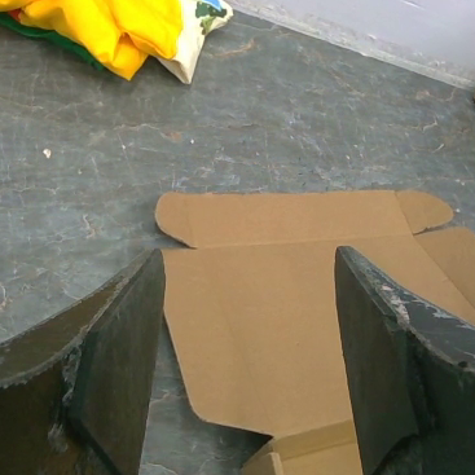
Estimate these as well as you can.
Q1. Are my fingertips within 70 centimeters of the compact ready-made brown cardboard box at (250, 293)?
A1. Yes

